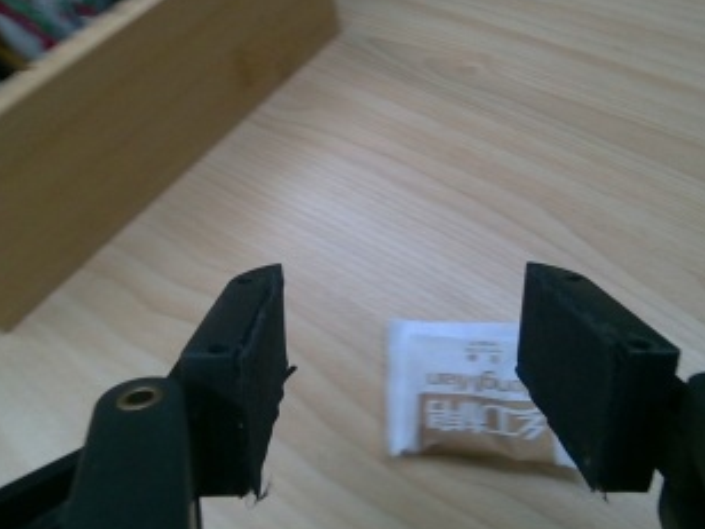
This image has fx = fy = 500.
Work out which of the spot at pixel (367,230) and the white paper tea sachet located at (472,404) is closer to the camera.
Closer: the white paper tea sachet located at (472,404)
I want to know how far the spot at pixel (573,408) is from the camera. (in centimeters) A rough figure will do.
The camera is 8 cm from the spot at pixel (573,408).
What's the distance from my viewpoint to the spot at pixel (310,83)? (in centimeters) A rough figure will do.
The spot at pixel (310,83) sits about 27 cm away.
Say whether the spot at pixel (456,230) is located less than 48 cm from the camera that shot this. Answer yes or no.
Yes.
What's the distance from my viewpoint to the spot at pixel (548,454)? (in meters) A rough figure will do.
0.16 m.
